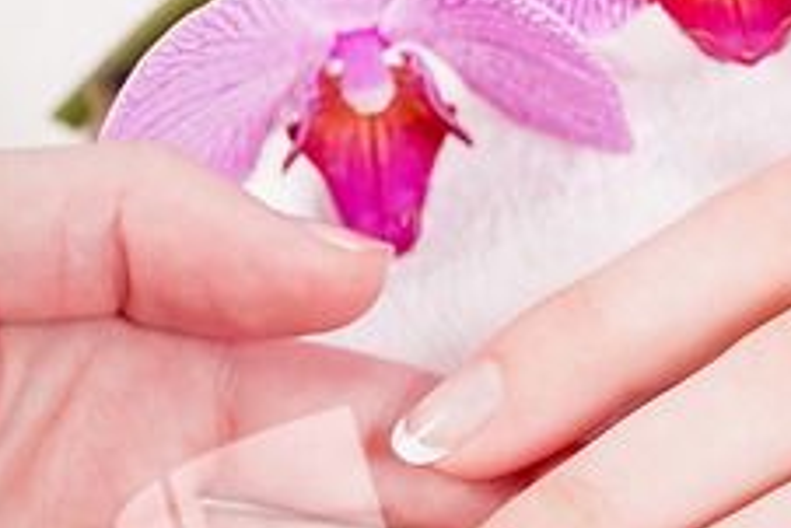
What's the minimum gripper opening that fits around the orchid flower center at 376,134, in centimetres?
2.0 centimetres
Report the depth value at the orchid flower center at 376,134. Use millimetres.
389 millimetres
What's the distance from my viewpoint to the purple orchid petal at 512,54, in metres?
0.391 metres
